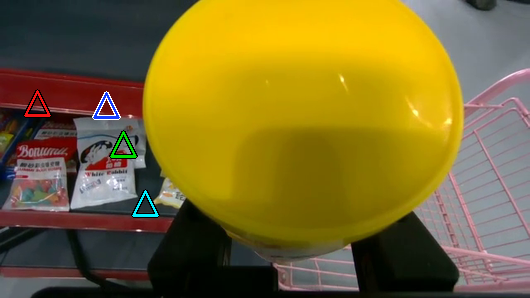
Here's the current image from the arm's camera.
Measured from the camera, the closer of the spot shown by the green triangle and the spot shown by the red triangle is the spot shown by the red triangle.
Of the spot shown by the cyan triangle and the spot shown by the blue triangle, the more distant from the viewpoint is the spot shown by the cyan triangle.
